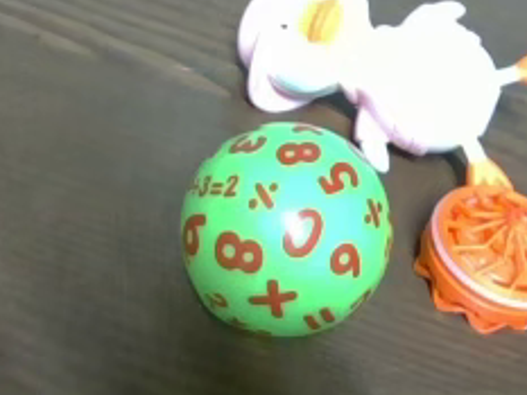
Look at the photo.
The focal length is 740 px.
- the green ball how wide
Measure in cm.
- 6.0 cm
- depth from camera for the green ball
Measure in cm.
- 20.1 cm
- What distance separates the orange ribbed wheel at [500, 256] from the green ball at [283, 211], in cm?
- 9.4 cm
